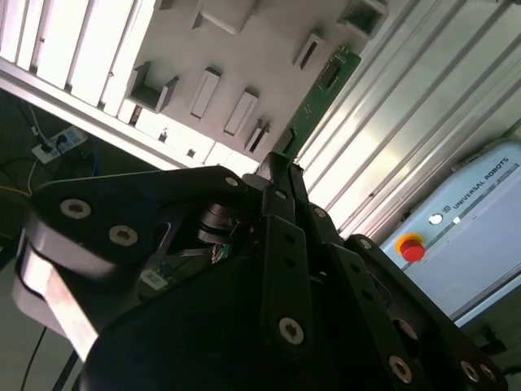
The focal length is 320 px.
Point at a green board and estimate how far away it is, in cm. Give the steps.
Pixel: (344, 61)
Endpoints: (282, 153), (350, 52)
Size in the image = sqrt((350 - 282)^2 + (153 - 52)^2) = 122 px
Physical size: about 6.0 cm
Depth = focal length * physical size / size in the image = 320 * 6.0 / 122 = 15.7 cm
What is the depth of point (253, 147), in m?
0.39
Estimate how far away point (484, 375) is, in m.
0.08
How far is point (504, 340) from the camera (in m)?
1.90
